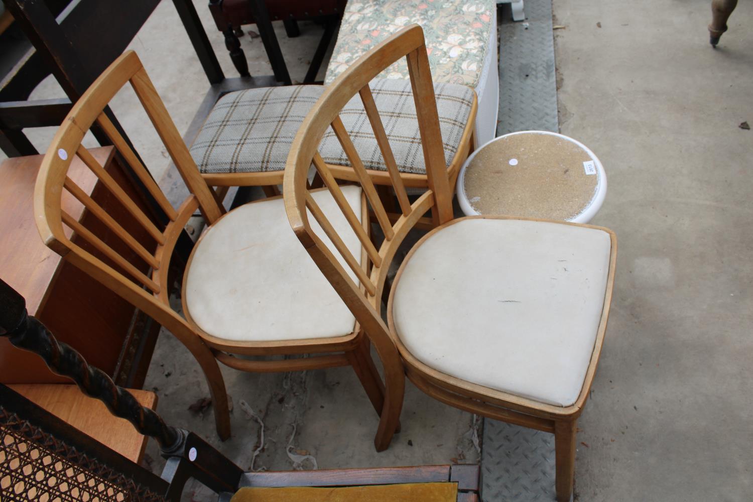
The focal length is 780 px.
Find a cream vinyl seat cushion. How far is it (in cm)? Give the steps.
Location: (507, 304)
Opposite edges: (392, 301), (602, 308)
Size in the image = sqrt((602 - 392)^2 + (308 - 301)^2) = 210 px
True size: about 34.1 cm
Depth = focal length * true size / size in the image = 780 * 34.1 / 210 = 126.7 cm
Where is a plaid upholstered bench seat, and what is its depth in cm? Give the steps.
Location: (285, 108)
Opposite edges: (195, 140), (468, 115)
Size in the image = sqrt((468 - 195)^2 + (140 - 115)^2) = 274 px
True size: about 56.1 cm
Depth = focal length * true size / size in the image = 780 * 56.1 / 274 = 159.7 cm
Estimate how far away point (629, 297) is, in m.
1.685
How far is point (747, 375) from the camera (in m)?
1.530
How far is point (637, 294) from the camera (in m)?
1.687
